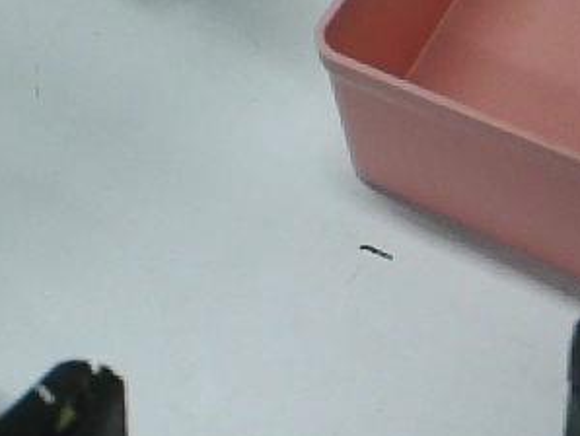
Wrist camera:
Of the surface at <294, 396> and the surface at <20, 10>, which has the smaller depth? surface at <294, 396>
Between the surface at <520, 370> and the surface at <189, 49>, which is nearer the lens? surface at <520, 370>
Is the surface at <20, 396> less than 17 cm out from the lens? no
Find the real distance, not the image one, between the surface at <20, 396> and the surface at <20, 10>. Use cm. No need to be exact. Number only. 21
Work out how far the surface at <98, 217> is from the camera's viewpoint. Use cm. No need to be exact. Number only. 45
